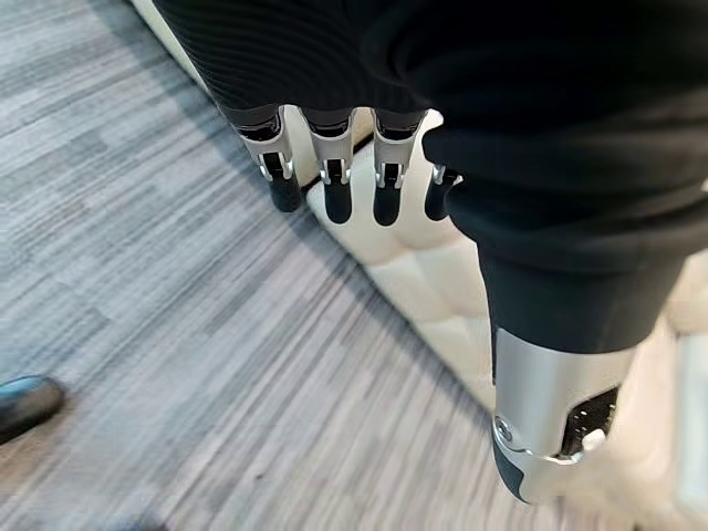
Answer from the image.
Between the point at (266, 204) and the point at (86, 304), the one closer to the camera is the point at (86, 304).
As for the point at (475, 466) and the point at (521, 486), the farther away is the point at (475, 466).
In camera coordinates, the point at (322, 115) has a depth of 11.5 centimeters.
The distance between the lens and the point at (285, 464) is 64.5 centimeters.
Seen from the camera, the point at (291, 166) lies at a depth of 15.9 centimeters.
A string stretched from the point at (86, 304) to the point at (322, 115) would measure 56.7 centimeters.
The segment joining the point at (266, 204) and the point at (291, 166) has a length of 59.2 centimeters.
